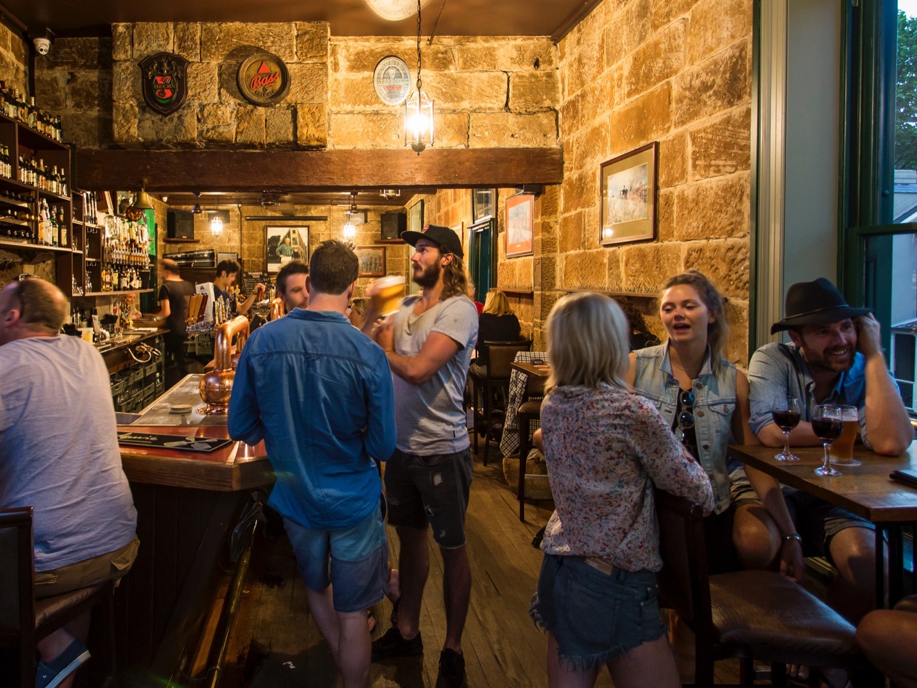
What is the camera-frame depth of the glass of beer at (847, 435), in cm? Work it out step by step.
Edges: (845, 404), (845, 465)
Real span across the line of sight ≈ 18.6 cm
Apparent span = 465 − 404 = 61 px
Focal length ≈ 660 px
Depth = focal length × real span ÷ apparent span = 660 × 18.6 ÷ 61 = 201.2 cm
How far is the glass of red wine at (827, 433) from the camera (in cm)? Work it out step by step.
Edges: (827, 404), (827, 476)
Real span across the line of sight ≈ 21.2 cm
Apparent span = 476 − 404 = 72 px
Depth = focal length × real span ÷ apparent span = 660 × 21.2 ÷ 72 = 194.3 cm
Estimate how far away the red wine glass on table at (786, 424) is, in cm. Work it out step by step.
Edges: (786, 397), (786, 461)
Real span across the line of sight ≈ 20.0 cm
Apparent span = 461 − 397 = 64 px
Depth = focal length × real span ÷ apparent span = 660 × 20.0 ÷ 64 = 206.2 cm
